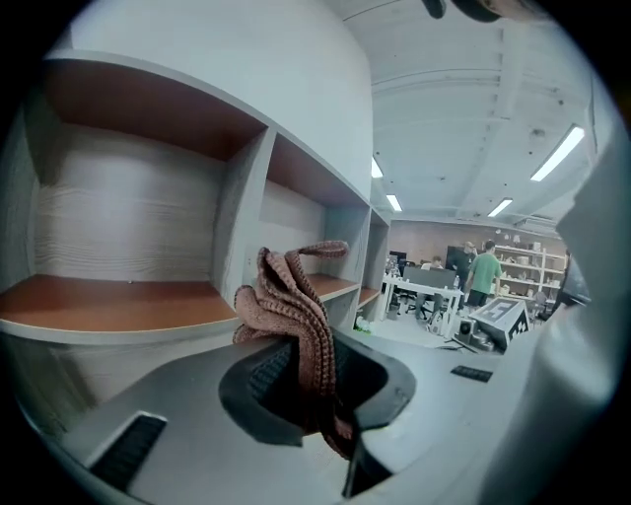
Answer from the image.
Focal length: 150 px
**What is the depth value of the brown cloth at pixel 294,301?
(1) 36.6 cm (2) 8.8 cm (3) 18.0 cm (4) 4.3 cm**
(2)

**The surface at 347,269 further away than the surface at 448,304?
(1) No (2) Yes**
(1)

**Between the surface at 441,152 and the brown cloth at pixel 294,301, how far is it?
(1) 447.6 cm (2) 653.3 cm (3) 306.7 cm**
(3)

**I need the actual distance from the surface at 207,248 to the surface at 445,205, not the on-screen one.
(1) 268.4 cm (2) 525.4 cm (3) 137.1 cm (4) 1028.5 cm**
(2)

**From where this photo was taken, how far away is the surface at 445,205?
(1) 546.5 cm (2) 342.4 cm**
(2)

**How far does the surface at 387,321 lie from the point of view of this shot?
(1) 245.4 cm (2) 130.1 cm**
(1)

**Does the surface at 441,152 fall at a range of less than 100 cm from the camera?
(1) No (2) Yes**
(1)

